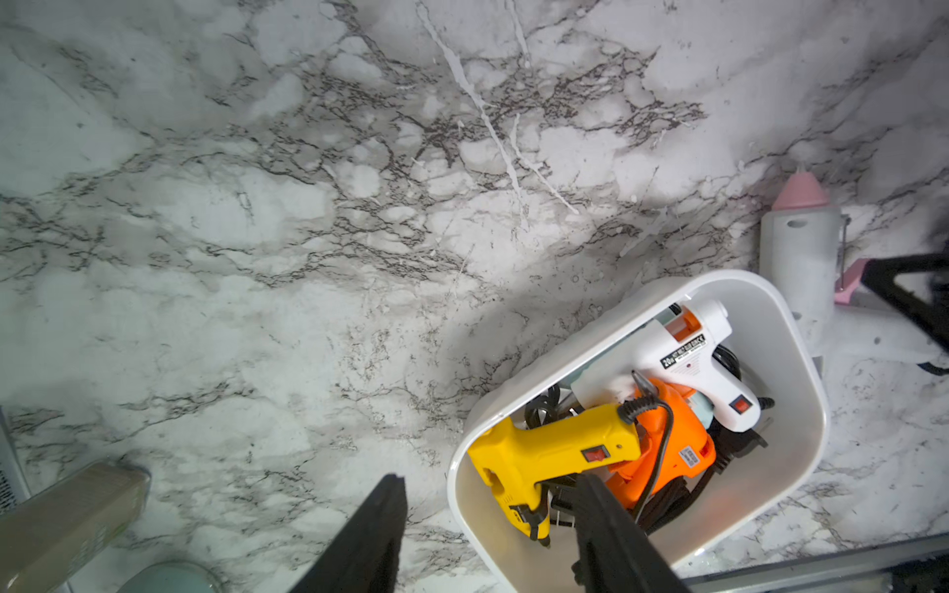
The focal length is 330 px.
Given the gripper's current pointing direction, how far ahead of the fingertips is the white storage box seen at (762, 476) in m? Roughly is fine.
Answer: 0.09
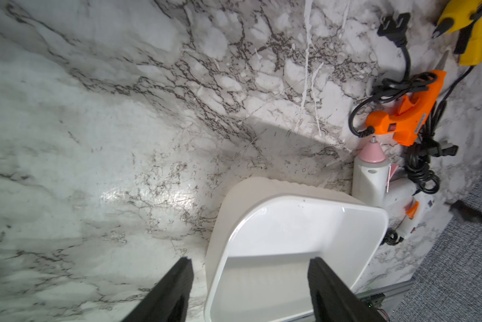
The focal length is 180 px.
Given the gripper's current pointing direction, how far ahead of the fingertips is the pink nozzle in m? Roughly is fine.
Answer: 0.16
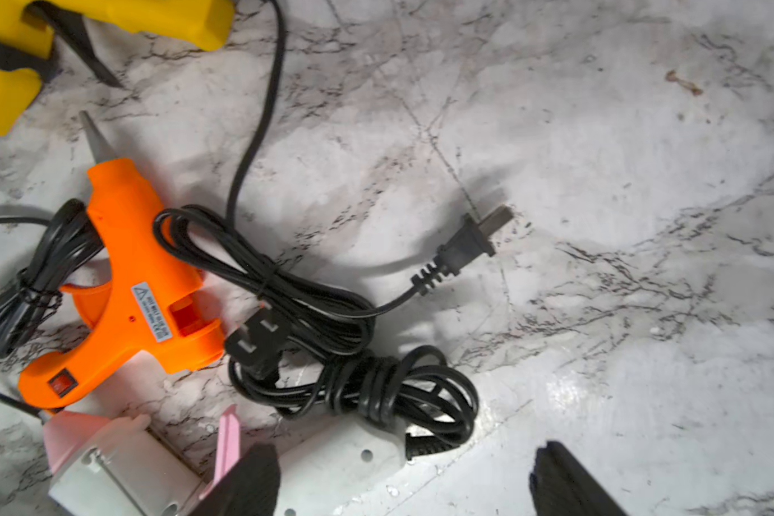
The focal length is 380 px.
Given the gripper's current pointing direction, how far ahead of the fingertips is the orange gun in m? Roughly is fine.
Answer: 0.09
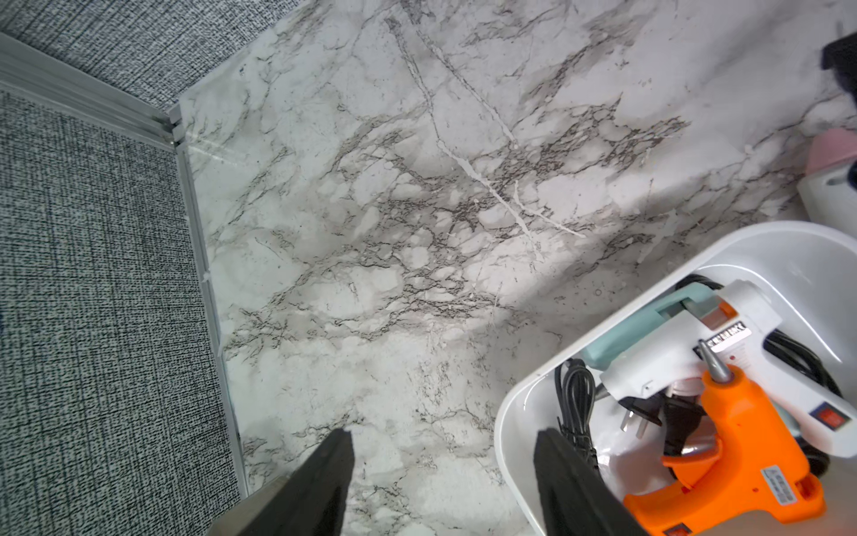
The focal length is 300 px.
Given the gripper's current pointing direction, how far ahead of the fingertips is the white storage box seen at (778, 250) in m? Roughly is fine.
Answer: 0.11
